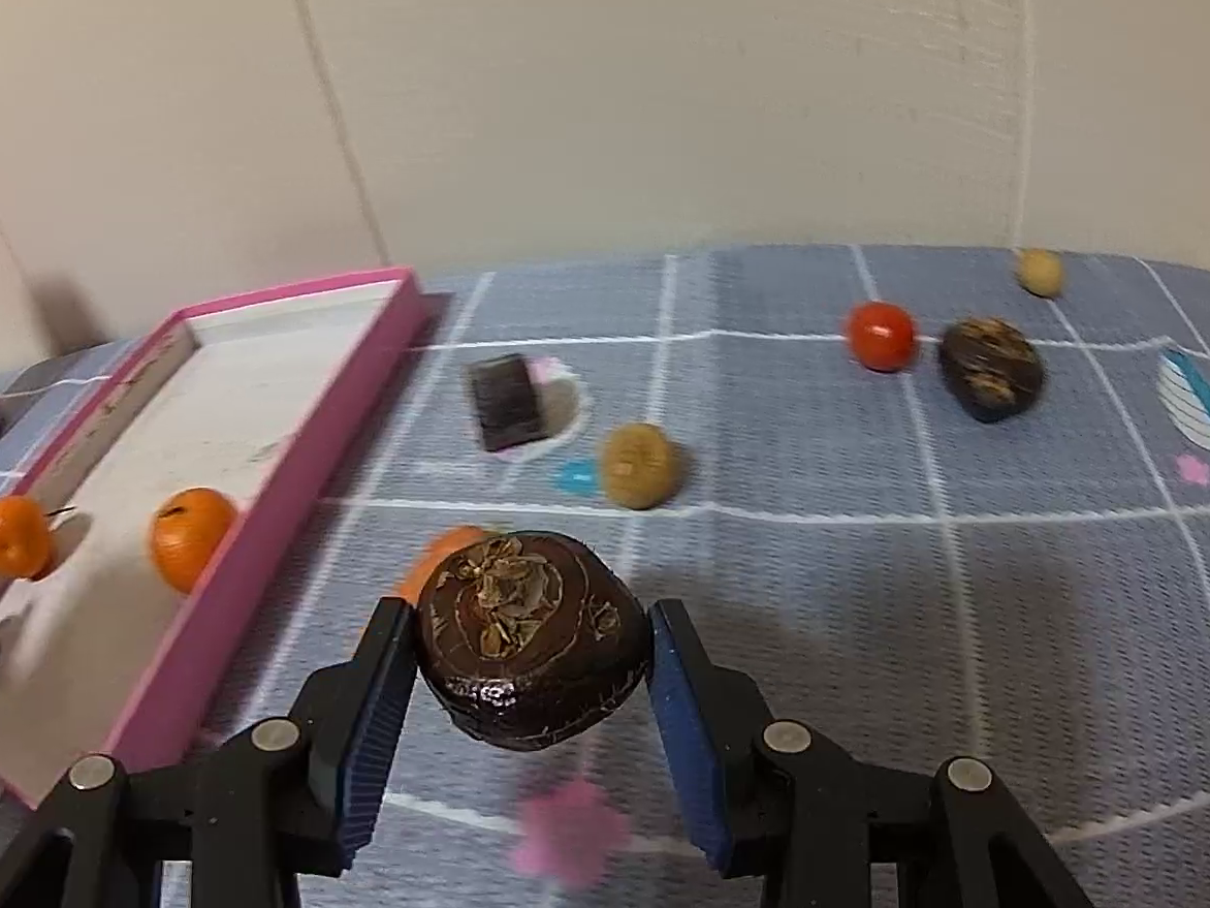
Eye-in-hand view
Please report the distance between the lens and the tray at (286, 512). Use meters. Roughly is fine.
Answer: 0.22 m from the camera.
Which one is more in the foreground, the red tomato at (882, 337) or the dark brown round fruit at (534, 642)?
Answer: That would be the dark brown round fruit.
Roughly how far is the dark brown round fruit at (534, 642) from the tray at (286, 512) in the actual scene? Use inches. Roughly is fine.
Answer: Around 6 in, point to point.
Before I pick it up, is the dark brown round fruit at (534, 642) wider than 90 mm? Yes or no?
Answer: no
